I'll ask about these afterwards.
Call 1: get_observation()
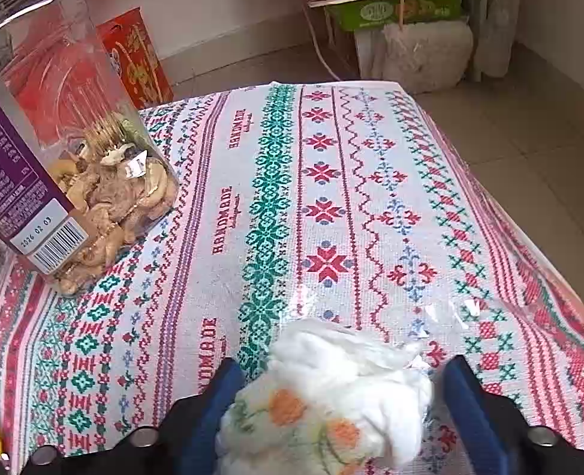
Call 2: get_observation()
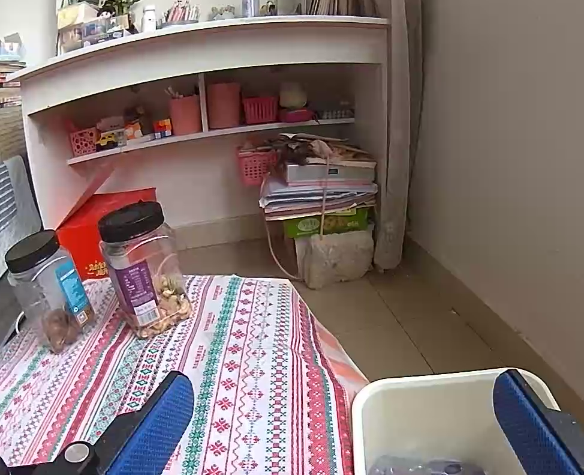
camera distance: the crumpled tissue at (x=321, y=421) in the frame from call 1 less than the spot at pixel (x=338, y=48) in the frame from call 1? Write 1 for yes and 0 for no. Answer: 1
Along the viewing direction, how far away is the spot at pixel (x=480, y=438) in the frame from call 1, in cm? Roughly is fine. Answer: 7 centimeters
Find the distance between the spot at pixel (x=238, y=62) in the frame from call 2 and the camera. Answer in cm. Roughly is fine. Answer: 83 centimeters
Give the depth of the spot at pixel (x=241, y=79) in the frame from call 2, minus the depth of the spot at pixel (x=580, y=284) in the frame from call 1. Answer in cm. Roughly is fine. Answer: 80 centimeters
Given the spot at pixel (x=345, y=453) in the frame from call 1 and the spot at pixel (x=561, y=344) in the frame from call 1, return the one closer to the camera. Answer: The spot at pixel (x=345, y=453) in the frame from call 1
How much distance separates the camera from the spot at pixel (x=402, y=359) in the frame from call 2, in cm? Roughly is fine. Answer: 76 centimeters
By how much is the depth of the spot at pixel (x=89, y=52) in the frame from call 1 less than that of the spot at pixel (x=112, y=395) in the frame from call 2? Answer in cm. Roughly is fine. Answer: 25 centimeters
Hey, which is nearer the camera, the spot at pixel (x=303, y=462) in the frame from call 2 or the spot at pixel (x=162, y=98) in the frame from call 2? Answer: The spot at pixel (x=303, y=462) in the frame from call 2
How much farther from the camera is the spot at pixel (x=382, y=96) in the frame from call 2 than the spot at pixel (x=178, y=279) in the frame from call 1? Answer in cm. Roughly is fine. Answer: 76 centimeters
